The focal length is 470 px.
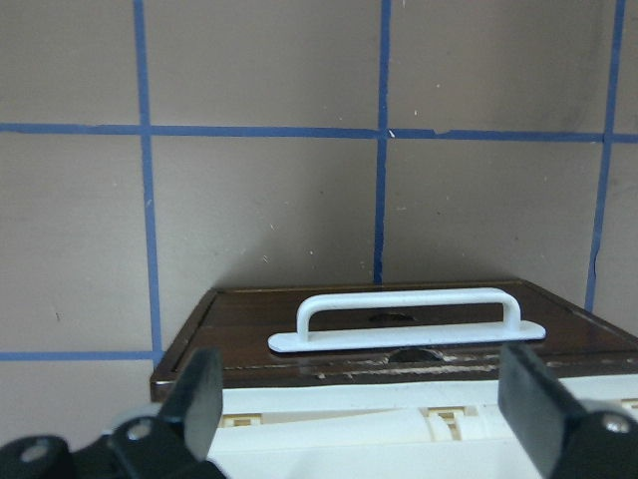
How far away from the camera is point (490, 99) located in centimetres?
48.4

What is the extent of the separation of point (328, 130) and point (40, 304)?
355 millimetres

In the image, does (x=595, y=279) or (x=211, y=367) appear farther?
(x=595, y=279)

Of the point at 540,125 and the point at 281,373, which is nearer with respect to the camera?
the point at 281,373

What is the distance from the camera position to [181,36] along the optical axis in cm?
45.5

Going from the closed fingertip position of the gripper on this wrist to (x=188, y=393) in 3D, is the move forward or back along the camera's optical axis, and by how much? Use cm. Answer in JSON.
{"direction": "back", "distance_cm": 4.4}

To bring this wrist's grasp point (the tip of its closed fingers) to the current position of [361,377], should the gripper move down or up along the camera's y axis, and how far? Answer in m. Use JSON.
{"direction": "down", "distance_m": 0.050}

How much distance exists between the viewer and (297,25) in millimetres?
460

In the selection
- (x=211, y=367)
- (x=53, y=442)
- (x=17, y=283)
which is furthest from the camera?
(x=17, y=283)

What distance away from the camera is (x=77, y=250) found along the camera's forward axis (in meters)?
0.48

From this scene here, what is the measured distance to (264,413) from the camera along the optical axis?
0.27m

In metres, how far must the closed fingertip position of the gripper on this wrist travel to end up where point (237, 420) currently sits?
0.14

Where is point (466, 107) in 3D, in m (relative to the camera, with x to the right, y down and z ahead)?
(0.144, -0.136, 0.483)

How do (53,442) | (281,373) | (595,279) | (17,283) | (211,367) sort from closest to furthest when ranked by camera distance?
(53,442), (211,367), (281,373), (17,283), (595,279)

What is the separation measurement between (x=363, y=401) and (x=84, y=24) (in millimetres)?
432

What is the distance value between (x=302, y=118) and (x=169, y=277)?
21.8 cm

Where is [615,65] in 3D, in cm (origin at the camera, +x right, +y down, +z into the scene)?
(30.2, -18.1, 48.5)

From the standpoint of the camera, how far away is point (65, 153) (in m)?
0.47

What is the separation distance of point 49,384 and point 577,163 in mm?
622

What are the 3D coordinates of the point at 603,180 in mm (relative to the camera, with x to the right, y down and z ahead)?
(301, -63, 506)

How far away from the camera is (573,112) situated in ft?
1.61

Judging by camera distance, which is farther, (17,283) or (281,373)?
(17,283)

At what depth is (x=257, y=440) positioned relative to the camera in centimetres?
24.6

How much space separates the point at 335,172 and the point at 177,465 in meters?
0.42

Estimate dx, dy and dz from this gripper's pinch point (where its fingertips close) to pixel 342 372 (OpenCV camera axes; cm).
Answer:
(-0.2, 4.8, 14.0)

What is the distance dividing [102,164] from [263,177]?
163 mm

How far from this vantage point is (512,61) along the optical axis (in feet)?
1.57
